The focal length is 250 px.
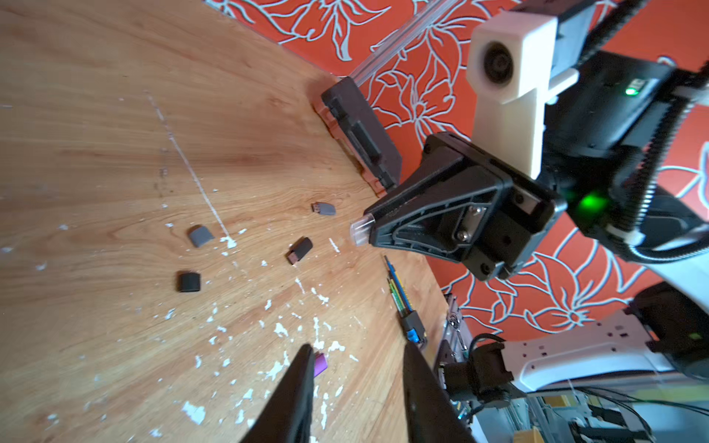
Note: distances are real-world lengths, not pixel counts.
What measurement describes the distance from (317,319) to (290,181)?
0.197 m

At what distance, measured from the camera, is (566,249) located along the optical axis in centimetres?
64.9

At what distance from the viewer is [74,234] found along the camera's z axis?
18.0cm

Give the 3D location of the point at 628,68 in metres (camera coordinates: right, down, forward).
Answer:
(0.166, -0.084, 0.152)

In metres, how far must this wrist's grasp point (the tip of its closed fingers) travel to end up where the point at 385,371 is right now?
0.351

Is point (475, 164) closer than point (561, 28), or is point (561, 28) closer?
point (561, 28)

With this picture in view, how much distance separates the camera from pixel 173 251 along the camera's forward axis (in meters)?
0.225

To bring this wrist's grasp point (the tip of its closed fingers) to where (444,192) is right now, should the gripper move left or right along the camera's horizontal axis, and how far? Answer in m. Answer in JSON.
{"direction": "right", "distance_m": 0.058}

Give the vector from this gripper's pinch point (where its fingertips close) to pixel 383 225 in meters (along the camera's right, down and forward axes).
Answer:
(0.016, -0.044, 0.067)

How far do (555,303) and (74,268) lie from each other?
915 millimetres

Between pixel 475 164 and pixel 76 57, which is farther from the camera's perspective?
pixel 76 57

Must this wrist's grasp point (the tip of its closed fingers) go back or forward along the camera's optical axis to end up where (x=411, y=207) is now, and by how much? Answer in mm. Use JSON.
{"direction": "forward", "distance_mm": 71}

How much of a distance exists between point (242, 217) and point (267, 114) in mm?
196

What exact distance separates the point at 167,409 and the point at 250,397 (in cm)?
6.6

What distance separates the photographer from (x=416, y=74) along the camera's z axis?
0.764 meters

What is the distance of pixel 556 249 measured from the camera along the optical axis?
0.659m

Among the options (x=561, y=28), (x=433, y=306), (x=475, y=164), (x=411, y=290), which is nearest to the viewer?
(x=561, y=28)

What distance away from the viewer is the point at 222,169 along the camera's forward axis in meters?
0.299

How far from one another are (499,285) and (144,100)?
33.90 inches

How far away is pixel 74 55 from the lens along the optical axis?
0.732 feet

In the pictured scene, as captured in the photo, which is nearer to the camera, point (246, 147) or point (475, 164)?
point (475, 164)

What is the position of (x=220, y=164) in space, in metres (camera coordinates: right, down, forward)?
(-0.168, -0.057, 0.301)

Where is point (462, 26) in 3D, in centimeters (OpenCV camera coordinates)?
(28.9, -49.1, 69.0)

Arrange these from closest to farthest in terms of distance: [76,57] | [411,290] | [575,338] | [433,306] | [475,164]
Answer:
[475,164] → [76,57] → [575,338] → [411,290] → [433,306]

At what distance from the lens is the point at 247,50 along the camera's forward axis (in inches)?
17.17

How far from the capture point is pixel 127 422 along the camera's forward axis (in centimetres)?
16.5

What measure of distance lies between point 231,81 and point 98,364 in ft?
1.153
